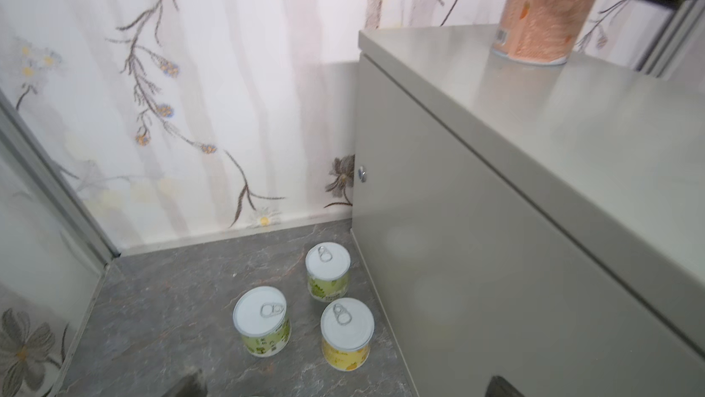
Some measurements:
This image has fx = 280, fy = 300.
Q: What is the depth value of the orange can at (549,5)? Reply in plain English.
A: The camera is 0.245m from the orange can at (549,5).
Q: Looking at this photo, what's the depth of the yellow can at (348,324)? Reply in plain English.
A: The depth is 0.396m.
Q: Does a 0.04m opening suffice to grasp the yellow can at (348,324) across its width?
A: no
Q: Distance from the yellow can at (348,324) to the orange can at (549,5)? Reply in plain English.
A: My estimate is 0.384m.
